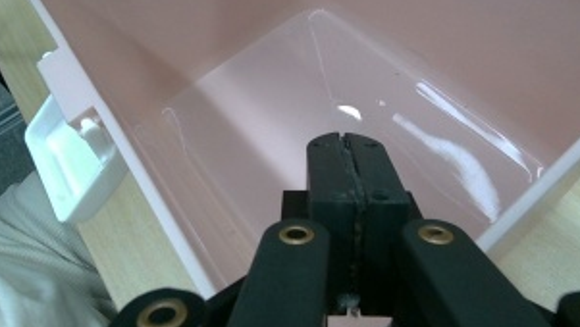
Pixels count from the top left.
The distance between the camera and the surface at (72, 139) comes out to 14cm.
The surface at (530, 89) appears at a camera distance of 19cm.
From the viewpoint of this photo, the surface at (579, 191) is 20cm away.
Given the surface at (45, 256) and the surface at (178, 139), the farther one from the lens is the surface at (45, 256).
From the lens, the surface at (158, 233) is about 24cm away.
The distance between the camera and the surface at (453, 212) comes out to 21cm.
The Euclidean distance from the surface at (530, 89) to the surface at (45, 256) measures 35cm.
